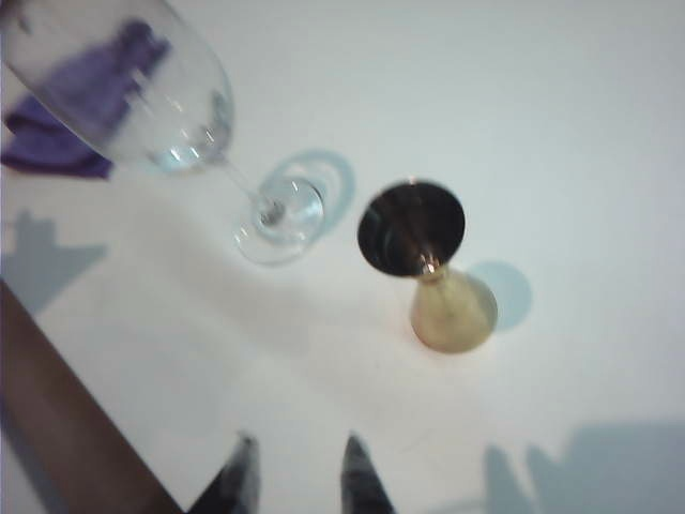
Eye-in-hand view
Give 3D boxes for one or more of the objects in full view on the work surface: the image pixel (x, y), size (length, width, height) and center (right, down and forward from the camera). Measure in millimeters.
gold metal jigger: [412, 228], [43, 41, 122], [48, 15, 240] mm

